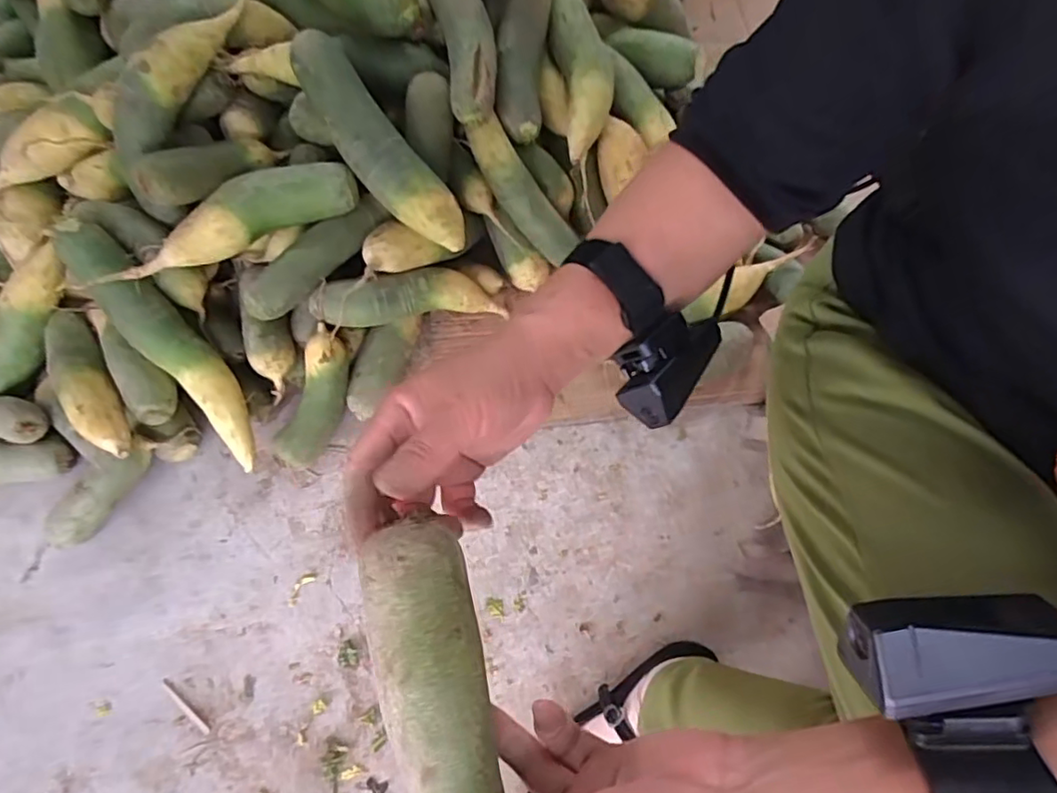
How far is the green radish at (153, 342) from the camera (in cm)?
65.0
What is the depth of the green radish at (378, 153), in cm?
64.7
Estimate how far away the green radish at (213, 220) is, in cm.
64.4
